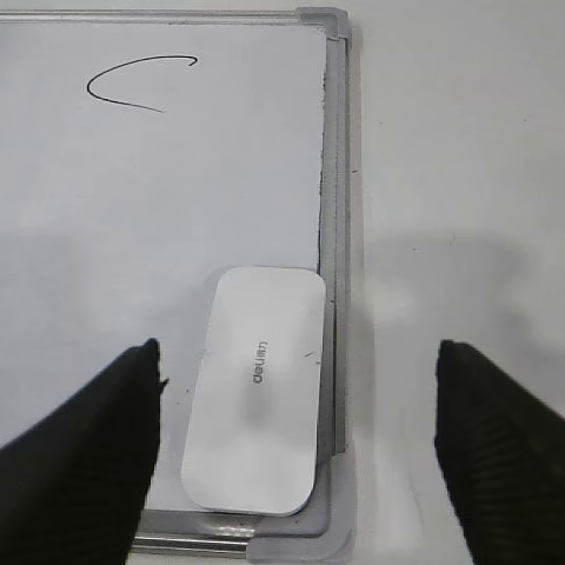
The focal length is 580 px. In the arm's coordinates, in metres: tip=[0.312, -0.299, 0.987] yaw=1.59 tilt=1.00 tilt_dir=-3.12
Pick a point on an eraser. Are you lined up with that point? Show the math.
Eraser: pixel (257, 390)
Going straight down, the gripper lands at: (293, 527)
Gap right in the picture ~ -0.017 m
Gap up in the picture ~ 0.058 m
Picture right, in the arm's axes = (cos(yaw), sin(yaw)) = (cos(1.59), sin(1.59)) = (-0.019, 1.000)
Picture up, in the arm's axes = (-sin(yaw), cos(yaw)) = (-1.000, -0.019)
Move = gap right * picture right + gap up * picture up = -0.017 * (-0.019, 1.000) + 0.058 * (-1.000, -0.019) = (-0.058, -0.018) m
Target = tip + move = (0.312, -0.299) + (-0.058, -0.018) = (0.254, -0.317) m
Length of the move = sqrt((-0.058)**2 + (-0.018)**2) = 0.061 m
Lined up (within 0.02 m)? 0.061 >= 0.02, so no
